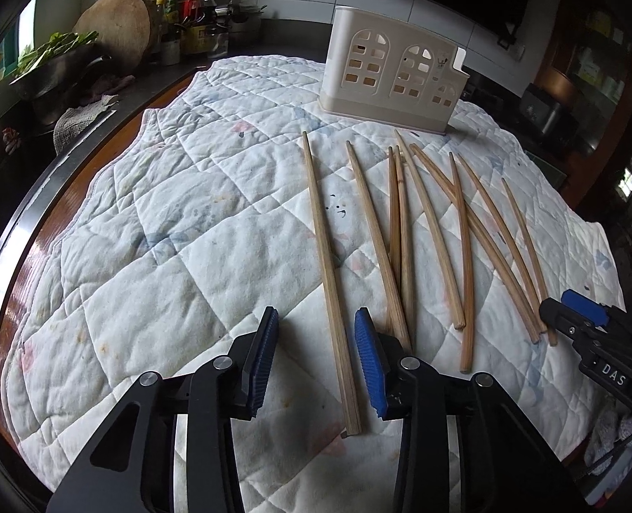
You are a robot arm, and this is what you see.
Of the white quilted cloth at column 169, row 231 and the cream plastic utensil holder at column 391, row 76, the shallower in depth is the white quilted cloth.
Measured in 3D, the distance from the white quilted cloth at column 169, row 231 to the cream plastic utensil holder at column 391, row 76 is 0.284 m.
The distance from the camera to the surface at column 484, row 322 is 0.140 m.
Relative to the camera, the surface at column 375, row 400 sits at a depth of 0.072 m.
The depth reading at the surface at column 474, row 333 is 0.135 m.
